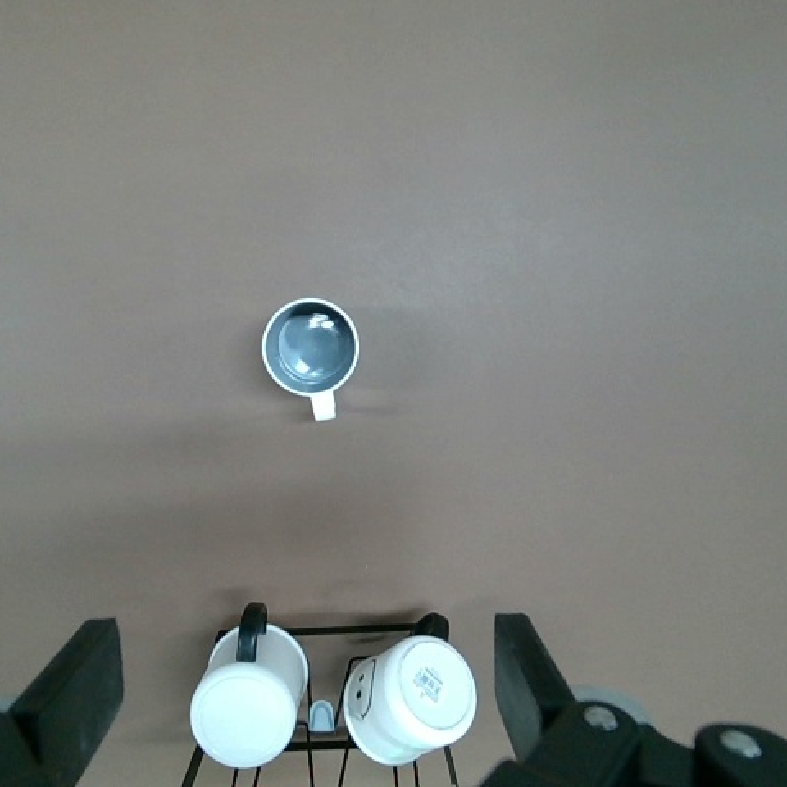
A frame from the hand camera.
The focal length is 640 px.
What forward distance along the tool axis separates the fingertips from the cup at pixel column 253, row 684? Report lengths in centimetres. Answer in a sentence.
The axial distance from the jaws to the cup at pixel column 253, row 684 is 32.7 centimetres.
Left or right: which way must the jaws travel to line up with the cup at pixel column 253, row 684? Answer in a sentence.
To line up with the cup at pixel column 253, row 684, the gripper must shift left.
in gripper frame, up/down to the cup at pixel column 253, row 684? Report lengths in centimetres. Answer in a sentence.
In the gripper frame, the vertical correction needed to align with the cup at pixel column 253, row 684 is 21.4 centimetres down.
